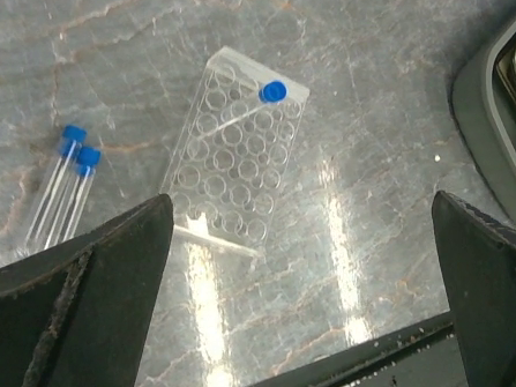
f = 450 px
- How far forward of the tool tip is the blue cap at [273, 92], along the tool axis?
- roughly 11.8 cm
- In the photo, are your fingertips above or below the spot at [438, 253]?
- above
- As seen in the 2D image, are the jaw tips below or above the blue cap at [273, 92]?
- below
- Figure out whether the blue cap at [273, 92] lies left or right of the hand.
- left
